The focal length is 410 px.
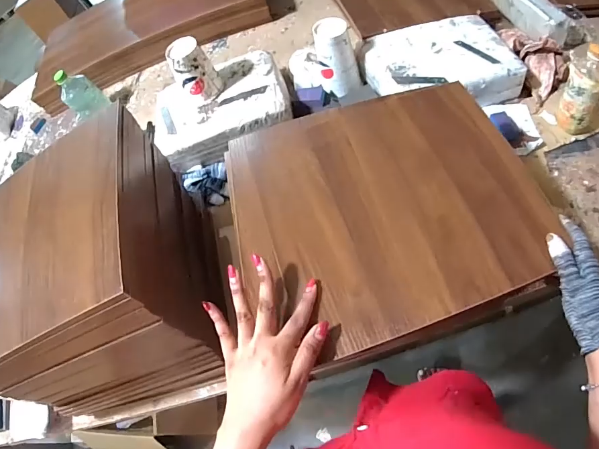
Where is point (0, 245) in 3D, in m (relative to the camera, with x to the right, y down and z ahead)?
(-0.432, 0.012, 0.481)

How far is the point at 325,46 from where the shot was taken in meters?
0.729

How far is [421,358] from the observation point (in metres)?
1.342

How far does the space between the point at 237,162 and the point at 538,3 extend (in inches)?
30.78

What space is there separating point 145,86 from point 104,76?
16.9cm

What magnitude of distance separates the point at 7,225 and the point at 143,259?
26.4cm

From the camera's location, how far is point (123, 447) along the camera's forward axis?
1.288 metres

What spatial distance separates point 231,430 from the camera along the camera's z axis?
0.362 m

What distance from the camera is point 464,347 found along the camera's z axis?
1.348m

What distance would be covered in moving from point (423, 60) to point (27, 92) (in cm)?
133.0

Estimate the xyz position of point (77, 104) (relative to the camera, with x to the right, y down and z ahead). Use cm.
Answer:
(-56.4, -32.6, 91.6)

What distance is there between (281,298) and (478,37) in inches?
25.88

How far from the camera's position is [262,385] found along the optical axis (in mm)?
373

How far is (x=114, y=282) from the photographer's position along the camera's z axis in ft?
1.237

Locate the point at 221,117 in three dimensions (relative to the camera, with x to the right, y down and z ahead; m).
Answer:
(-0.149, -0.209, 0.767)

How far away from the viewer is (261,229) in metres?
0.518

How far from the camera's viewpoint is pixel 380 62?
0.735 metres

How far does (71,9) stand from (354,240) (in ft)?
9.288
